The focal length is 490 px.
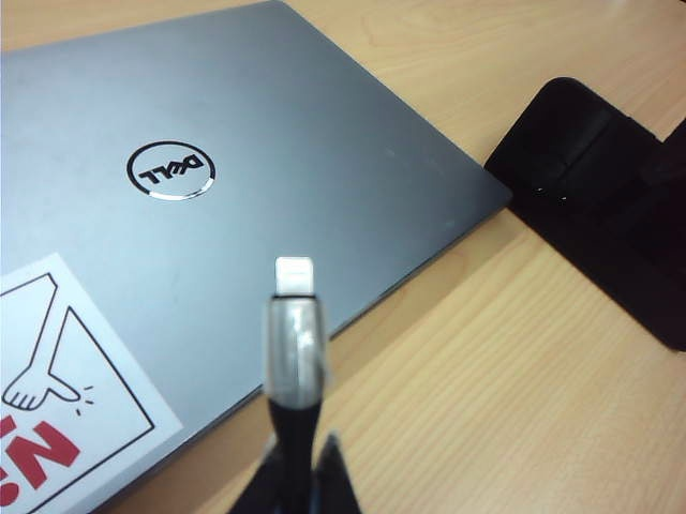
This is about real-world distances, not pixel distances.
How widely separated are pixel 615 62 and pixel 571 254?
1.021ft

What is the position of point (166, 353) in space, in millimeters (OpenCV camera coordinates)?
(-70, 36, 186)

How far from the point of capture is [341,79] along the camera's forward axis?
1.058 feet

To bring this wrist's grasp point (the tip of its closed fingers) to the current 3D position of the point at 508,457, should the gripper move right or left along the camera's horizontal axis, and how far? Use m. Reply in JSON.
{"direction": "right", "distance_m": 0.079}

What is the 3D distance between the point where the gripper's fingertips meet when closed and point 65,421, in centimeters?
11.2

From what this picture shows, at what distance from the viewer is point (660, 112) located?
45.8 centimetres

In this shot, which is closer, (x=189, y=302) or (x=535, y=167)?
(x=189, y=302)

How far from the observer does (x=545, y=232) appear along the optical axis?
0.308 metres

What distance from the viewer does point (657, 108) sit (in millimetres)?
463

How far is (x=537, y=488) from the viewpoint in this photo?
0.212m

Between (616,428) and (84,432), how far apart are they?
234mm

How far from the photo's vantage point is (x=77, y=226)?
8.19 inches

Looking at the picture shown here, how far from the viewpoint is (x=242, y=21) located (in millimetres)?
334

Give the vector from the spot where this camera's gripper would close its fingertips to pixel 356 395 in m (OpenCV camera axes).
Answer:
(0.011, 0.023, 0.121)

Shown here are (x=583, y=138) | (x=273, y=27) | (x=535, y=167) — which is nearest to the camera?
(x=583, y=138)

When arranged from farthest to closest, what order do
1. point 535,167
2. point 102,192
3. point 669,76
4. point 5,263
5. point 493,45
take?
point 669,76, point 493,45, point 535,167, point 102,192, point 5,263

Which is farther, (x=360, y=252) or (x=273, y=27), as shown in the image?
(x=273, y=27)

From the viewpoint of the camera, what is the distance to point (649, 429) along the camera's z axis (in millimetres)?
245

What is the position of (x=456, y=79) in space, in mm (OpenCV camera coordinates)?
(85, -147, 401)

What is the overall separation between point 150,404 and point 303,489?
11.3 cm

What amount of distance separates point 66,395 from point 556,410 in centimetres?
21.1

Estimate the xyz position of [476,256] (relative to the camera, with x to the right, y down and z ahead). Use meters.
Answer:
(0.073, -0.001, 0.287)

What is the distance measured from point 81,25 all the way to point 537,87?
35.7cm

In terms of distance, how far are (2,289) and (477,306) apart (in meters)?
0.216

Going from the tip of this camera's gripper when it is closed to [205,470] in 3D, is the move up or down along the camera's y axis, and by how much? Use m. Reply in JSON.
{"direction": "down", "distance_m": 0.042}

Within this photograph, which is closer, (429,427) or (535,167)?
(429,427)

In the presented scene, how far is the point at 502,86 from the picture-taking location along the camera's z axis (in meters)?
0.414
